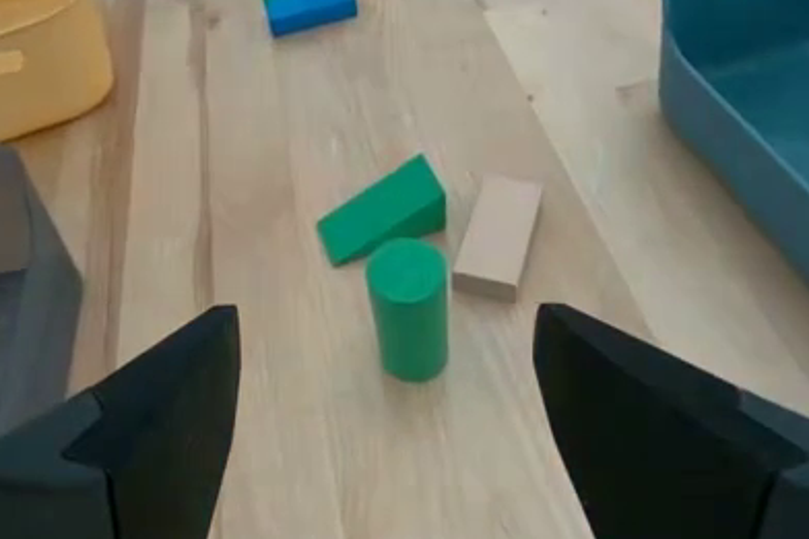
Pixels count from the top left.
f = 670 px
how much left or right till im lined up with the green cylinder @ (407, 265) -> Looks like 2.1 centimeters to the right.
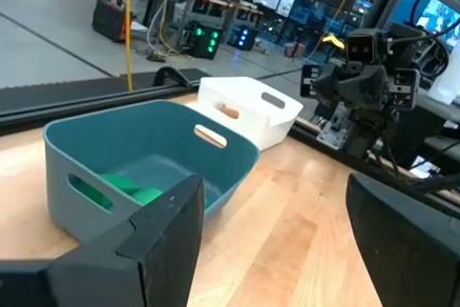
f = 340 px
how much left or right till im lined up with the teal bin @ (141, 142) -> Looks like 13.2 centimeters to the left.
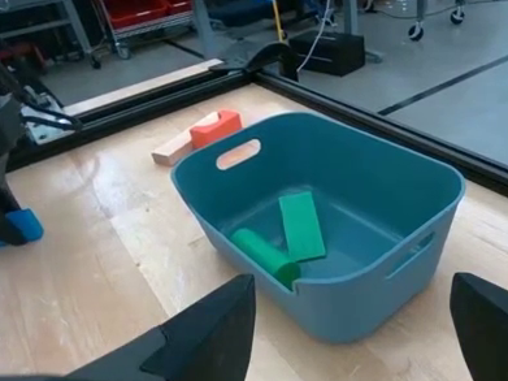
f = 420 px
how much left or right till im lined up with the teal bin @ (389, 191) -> Looks like 5.3 centimeters to the right.
